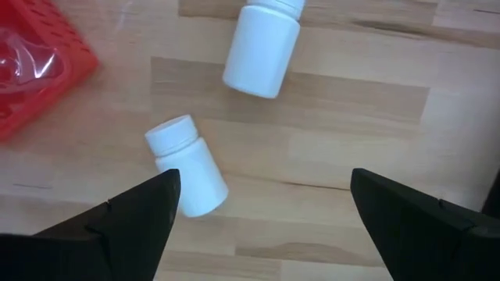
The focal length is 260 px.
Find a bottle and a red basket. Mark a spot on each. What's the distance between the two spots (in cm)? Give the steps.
Bottle: pixel (266, 33), depth: about 15.1 cm
Red basket: pixel (30, 16), depth: about 16.0 cm
Offset in the image plane: about 15.0 cm
Depth offset = 16.0 - 15.1 = 0.9 cm
Straight-line distance = sqrt(offset in the image plane^2 + depth offset^2) = sqrt(15.0^2 + 0.9^2) = 15.0 cm
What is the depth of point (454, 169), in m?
0.217
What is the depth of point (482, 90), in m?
0.196
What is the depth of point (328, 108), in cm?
20.2
